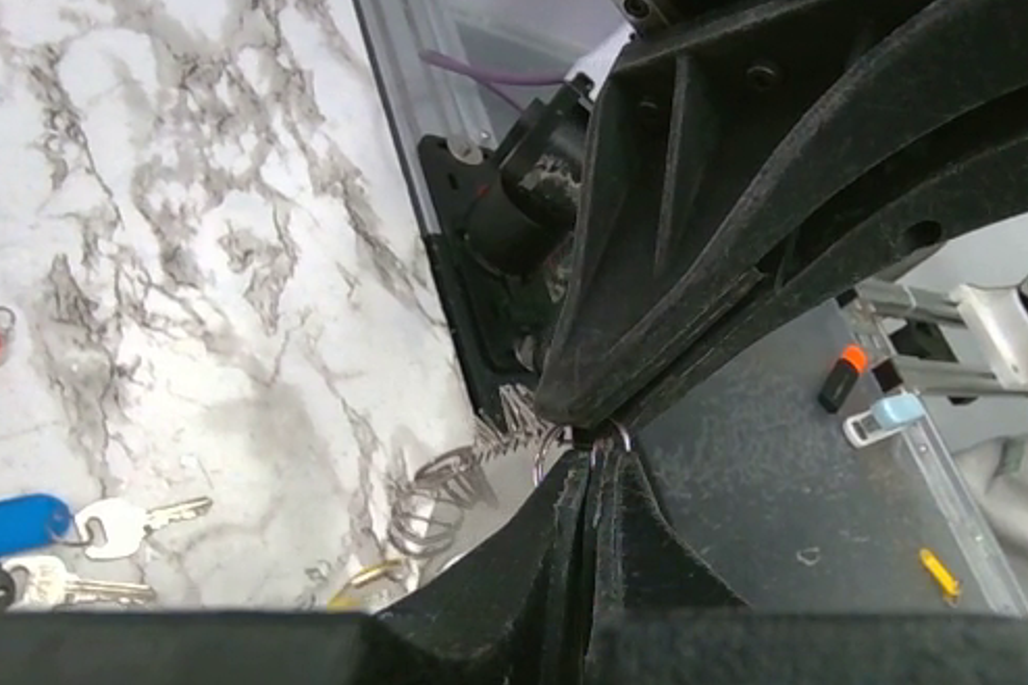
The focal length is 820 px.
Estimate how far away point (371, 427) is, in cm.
44.7
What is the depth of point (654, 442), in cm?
59.0
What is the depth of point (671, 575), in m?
0.087
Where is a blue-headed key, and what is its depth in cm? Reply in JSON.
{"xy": [13, 527], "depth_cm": 31.3}
